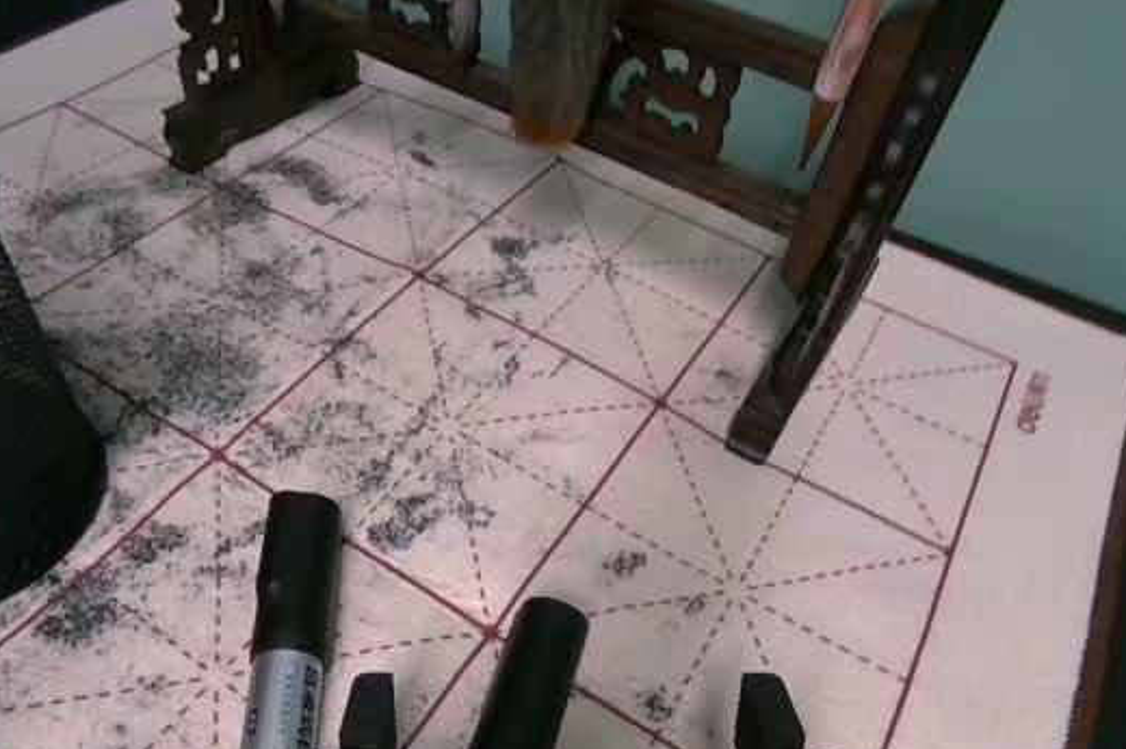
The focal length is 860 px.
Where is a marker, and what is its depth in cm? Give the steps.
Pixel: (295, 620)
Edge pixels: (245, 719), (316, 728)
Span in pixels = √((316 - 245)² + (728 - 719)²) = 72 px
Real span ≈ 1.6 cm
Distance = focal length · real span / span in pixels = 860 · 1.6 / 72 = 19.1 cm
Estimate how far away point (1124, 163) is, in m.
0.31
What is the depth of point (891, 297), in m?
0.33
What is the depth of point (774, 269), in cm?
33.1
